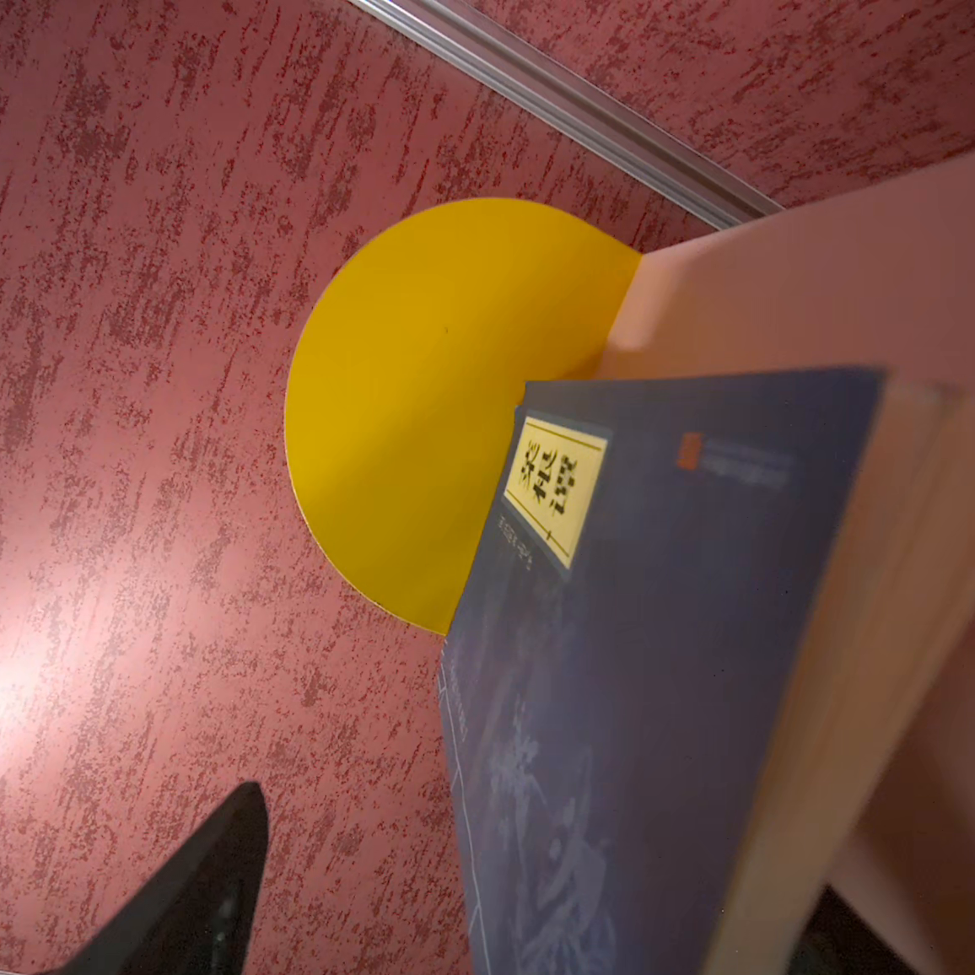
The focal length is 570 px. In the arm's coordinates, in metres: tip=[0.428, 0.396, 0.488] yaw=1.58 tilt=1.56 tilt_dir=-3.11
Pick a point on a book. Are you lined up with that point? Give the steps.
Book: at (653, 866)
Spot straight below the gripper: (560, 849)
Error right in the picture ~ 0.024 m
Error up in the picture ~ -0.016 m
Picture right, in the arm's axes = (cos(yaw), sin(yaw)) = (cos(1.58), sin(1.58)) = (-0.009, 1.000)
Picture up, in the arm's axes = (-sin(yaw), cos(yaw)) = (-1.000, -0.009)
Move = error right * picture right + error up * picture up = 0.024 * (-0.009, 1.000) + (-0.016) * (-1.000, -0.009) = (0.016, 0.024) m
Goal = tip + move = (0.428, 0.396) + (0.016, 0.024) = (0.444, 0.420) m
Length of the move = sqrt(0.016**2 + 0.024**2) = 0.029 m
Lined up (within 0.02 m)? 0.029 >= 0.02, so no
